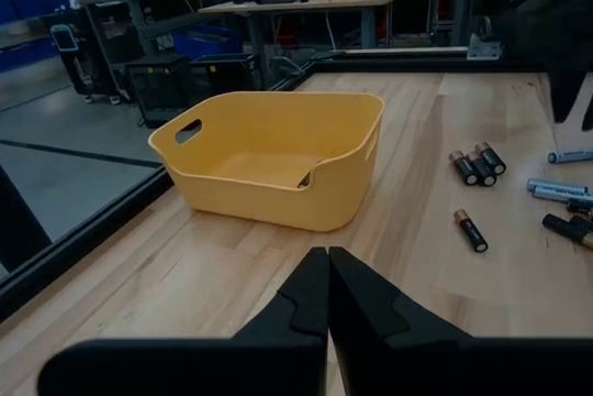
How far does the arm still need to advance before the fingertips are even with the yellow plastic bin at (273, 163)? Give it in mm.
307 millimetres
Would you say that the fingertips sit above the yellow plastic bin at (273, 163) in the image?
No
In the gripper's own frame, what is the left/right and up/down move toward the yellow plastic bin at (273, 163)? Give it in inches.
Left by 1.3 inches, down by 1.7 inches
